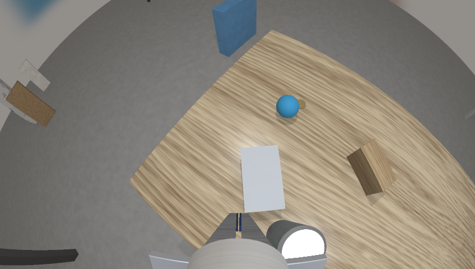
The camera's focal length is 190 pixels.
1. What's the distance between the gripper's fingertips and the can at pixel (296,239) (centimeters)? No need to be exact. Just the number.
6
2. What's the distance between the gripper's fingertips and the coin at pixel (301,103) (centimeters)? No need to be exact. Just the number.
28
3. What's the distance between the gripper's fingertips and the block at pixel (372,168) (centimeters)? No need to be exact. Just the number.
24
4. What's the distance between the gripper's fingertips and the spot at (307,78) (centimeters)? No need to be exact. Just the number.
34
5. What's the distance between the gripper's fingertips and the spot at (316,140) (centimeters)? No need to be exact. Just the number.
24
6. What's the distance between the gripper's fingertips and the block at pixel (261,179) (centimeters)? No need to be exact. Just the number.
12
